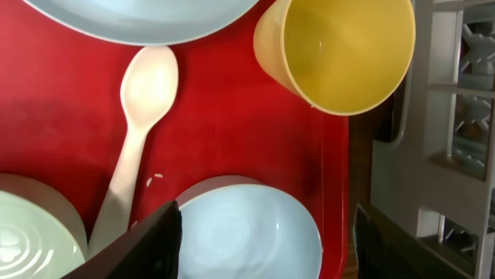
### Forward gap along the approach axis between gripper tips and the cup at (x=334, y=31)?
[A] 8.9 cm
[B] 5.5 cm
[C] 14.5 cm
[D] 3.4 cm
C

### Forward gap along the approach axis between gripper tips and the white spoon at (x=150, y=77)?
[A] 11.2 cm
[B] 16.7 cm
A

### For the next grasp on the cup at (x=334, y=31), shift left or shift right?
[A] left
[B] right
B

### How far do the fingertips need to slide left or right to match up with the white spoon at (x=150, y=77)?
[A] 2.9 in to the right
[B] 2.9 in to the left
B

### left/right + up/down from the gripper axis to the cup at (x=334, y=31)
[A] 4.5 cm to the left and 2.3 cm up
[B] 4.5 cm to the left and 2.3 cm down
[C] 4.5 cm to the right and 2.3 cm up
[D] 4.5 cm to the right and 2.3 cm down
C

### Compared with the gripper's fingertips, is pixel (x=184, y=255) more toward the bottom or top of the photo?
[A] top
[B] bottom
B

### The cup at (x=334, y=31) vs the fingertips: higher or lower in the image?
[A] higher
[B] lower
A

